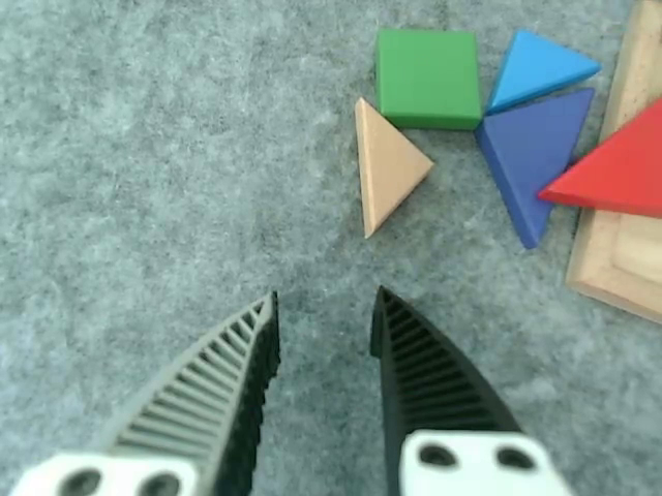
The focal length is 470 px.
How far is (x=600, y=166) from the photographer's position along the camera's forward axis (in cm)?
15.5

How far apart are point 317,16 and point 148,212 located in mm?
95

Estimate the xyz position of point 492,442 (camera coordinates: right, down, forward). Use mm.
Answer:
(27, 31, 76)

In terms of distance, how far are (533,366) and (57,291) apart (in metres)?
0.151

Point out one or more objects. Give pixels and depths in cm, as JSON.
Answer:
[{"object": "light blue triangle", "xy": [537, 67], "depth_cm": 16.8}, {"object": "green square", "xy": [426, 78], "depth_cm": 16.2}, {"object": "tan triangle", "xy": [385, 165], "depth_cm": 15.3}, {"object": "dark blue triangle", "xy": [533, 151], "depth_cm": 16.1}]

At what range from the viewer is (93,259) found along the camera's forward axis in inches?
5.73

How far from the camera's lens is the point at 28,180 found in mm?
149

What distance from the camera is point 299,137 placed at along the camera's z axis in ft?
0.532

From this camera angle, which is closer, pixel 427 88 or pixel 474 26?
pixel 427 88

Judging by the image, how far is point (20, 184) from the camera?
0.149 m

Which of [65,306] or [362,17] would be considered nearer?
[65,306]

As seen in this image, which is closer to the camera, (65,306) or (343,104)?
(65,306)

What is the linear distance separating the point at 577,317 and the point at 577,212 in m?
0.038

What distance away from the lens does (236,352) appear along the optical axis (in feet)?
0.343

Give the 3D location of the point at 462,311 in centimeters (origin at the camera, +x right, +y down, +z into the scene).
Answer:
(4.4, 2.0, 15.4)

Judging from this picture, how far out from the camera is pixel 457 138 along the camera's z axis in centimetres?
16.8

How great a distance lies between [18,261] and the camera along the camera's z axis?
143mm

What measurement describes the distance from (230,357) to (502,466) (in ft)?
0.193
